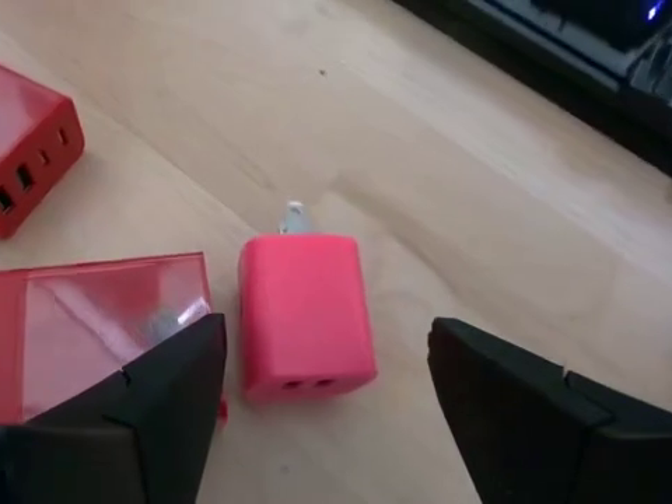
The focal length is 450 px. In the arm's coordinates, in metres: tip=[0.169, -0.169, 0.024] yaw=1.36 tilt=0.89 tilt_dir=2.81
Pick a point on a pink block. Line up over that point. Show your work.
Pink block: at (301, 321)
Spot straight below the gripper: (324, 332)
Gap right in the image ≈ -0.006 m
Gap up in the image ≈ 0.002 m
Image right, in the arm's axes = (cos(yaw), sin(yaw)) = (cos(1.36), sin(1.36)) = (0.209, 0.978)
Image up, in the arm's axes = (-sin(yaw), cos(yaw)) = (-0.978, 0.209)
Move = gap right · image right + gap up · image up = -0.006 · (0.209, 0.978) + 0.002 · (-0.978, 0.209) = (-0.003, -0.005) m
Goal = tip + move = (0.169, -0.169) + (-0.003, -0.005) = (0.166, -0.174) m
Length of the move = √((-0.003)² + (-0.005)²) = 0.006 m
Already lined up (within 0.02 m)? 0.006 < 0.02, so yes
